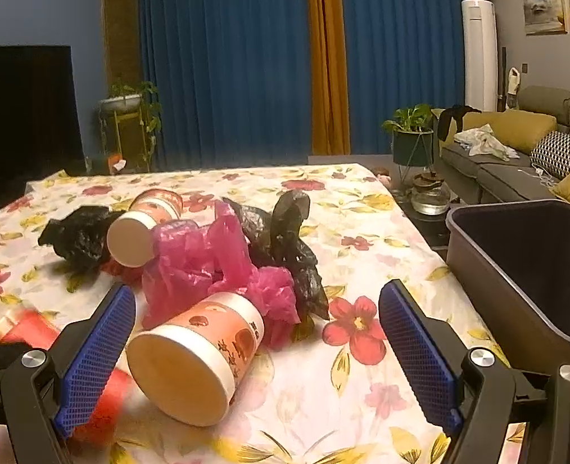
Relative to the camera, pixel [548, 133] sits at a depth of 6.2 feet.
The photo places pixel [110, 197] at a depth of 2.0 feet.
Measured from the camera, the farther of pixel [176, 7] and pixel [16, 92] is pixel [176, 7].
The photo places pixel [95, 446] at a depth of 0.6 feet.
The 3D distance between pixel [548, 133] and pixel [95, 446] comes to 9.1 feet.
